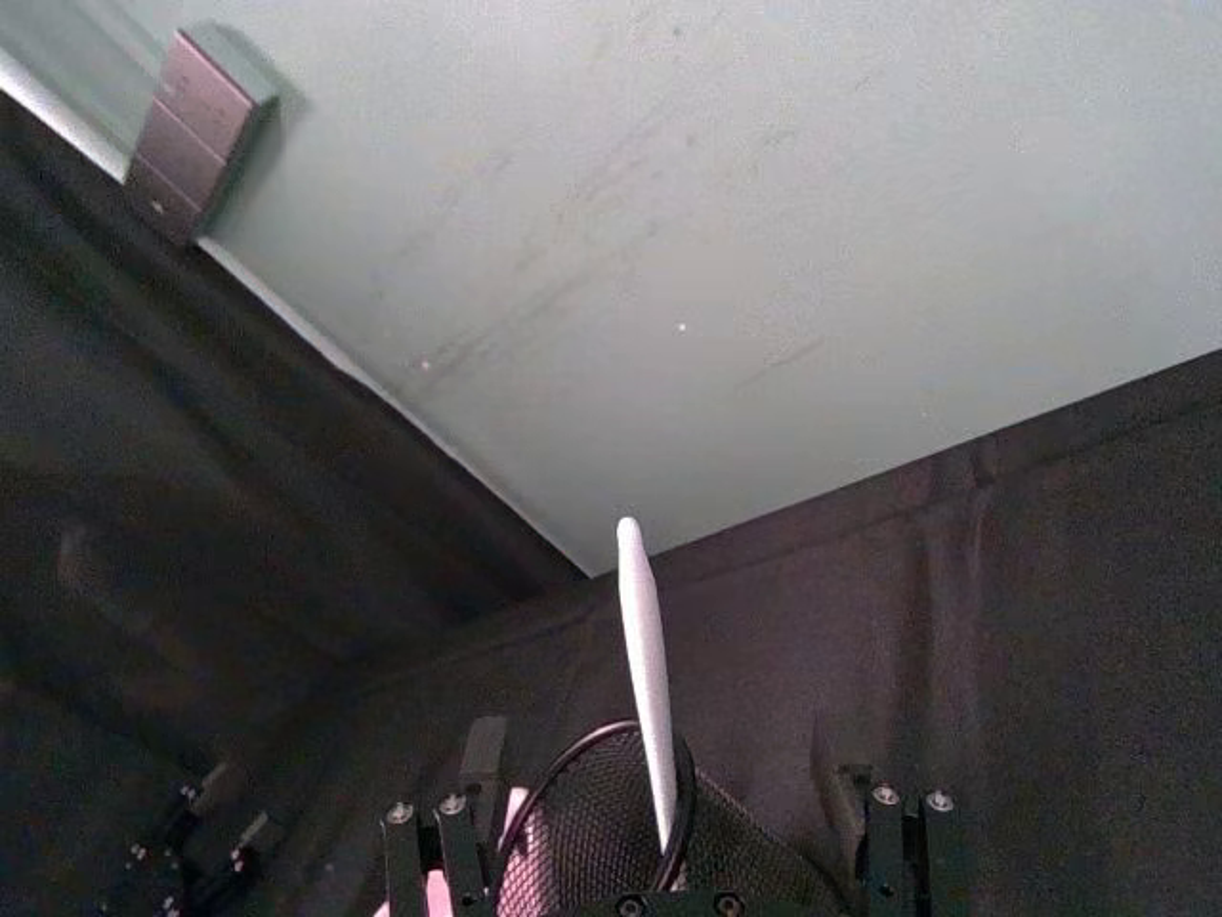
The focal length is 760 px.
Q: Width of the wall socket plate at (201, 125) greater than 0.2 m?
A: No.
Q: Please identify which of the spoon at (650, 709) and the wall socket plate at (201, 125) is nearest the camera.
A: The spoon.
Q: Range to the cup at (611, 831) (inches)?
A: 11.0 in.
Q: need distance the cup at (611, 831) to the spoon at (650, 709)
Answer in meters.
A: 0.099 m.
